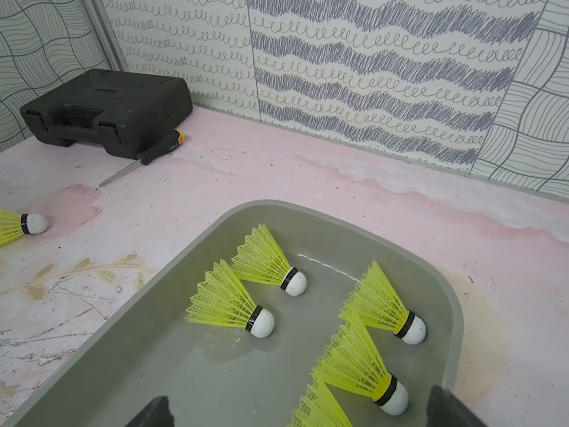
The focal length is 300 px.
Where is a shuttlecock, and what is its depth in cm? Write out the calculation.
Location: (374, 299)
Edge pixels: (355, 287), (426, 334)
Span in pixels = √((426 - 355)² + (334 - 287)²) = 85 px
True span ≈ 8.0 cm
Distance = focal length · true span / span in pixels = 300 · 8.0 / 85 = 28.2 cm
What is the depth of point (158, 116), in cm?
52.7
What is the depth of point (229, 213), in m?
0.331
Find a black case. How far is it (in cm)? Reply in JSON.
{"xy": [115, 109], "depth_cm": 49.9}
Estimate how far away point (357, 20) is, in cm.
43.3
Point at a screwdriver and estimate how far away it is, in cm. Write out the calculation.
Location: (171, 141)
Edge pixels: (101, 187), (182, 133)
Span in pixels = √((182 - 101)² + (187 - 133)²) = 97 px
True span ≈ 15.7 cm
Distance = focal length · true span / span in pixels = 300 · 15.7 / 97 = 48.6 cm
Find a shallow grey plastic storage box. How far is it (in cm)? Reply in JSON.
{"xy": [233, 380], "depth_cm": 27.4}
